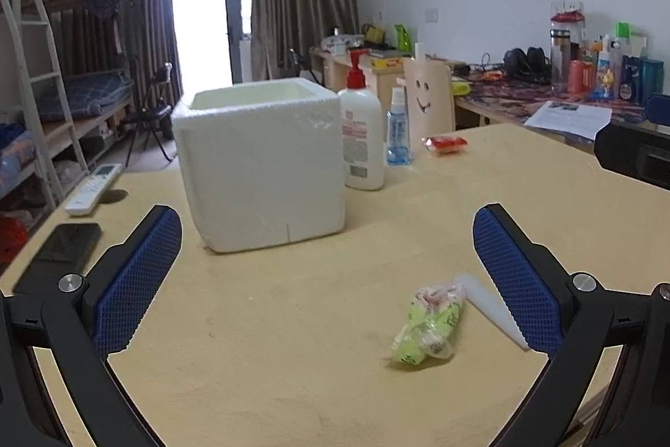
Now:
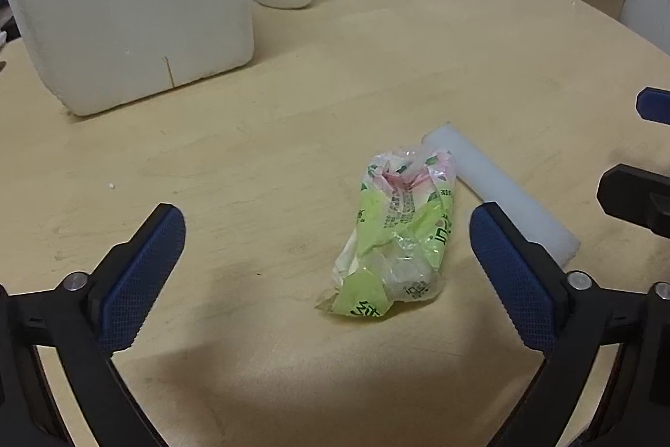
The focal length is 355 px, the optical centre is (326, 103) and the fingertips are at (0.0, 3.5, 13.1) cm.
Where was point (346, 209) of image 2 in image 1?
[402, 317]
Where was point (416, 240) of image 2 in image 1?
[436, 323]
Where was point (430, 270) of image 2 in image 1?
[442, 337]
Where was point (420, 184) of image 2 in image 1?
[443, 302]
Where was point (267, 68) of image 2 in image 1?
[353, 235]
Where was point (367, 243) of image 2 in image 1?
[412, 325]
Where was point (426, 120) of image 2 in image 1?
[455, 269]
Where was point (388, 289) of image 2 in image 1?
[421, 348]
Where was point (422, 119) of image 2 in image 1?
[453, 269]
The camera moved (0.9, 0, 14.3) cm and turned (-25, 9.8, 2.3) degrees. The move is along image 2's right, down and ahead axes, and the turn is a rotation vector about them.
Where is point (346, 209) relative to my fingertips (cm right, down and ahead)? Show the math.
In image 1: (402, 317)
Lens distortion: too large to triangulate
Depth by eye ~ 16.9 cm
Right of the camera ~ 1.0 cm
Down from the camera ~ 5.2 cm
Offset = (right, down, depth) - fingertips = (1.0, 5.2, 16.9) - (0.0, 3.5, 13.1) = (1.0, 1.7, 3.8) cm
Between the fingers? no
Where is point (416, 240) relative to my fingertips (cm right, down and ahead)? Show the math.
In image 1: (436, 323)
Lens distortion: too large to triangulate
Depth by eye ~ 11.6 cm
Right of the camera ~ 3.2 cm
Down from the camera ~ 4.8 cm
Offset = (right, down, depth) - fingertips = (3.2, 4.8, 11.6) - (0.0, 3.5, 13.1) = (3.2, 1.3, -1.5) cm
Between the fingers? maybe
